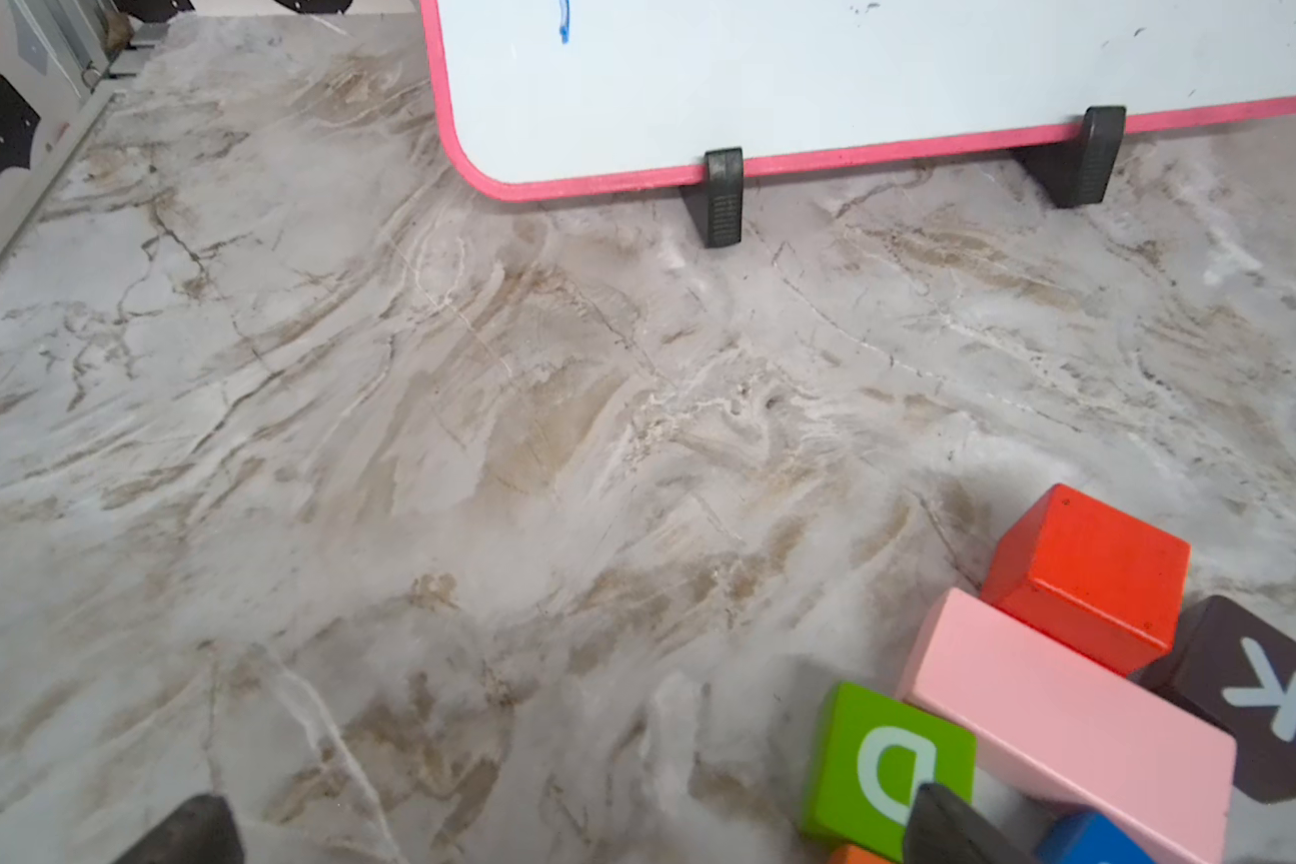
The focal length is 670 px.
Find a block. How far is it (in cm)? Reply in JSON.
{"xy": [1078, 738], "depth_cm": 14.1}
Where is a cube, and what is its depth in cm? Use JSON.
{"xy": [885, 747], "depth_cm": 14.1}
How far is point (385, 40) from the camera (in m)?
0.342
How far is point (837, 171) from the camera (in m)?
0.275
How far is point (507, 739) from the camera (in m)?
0.160
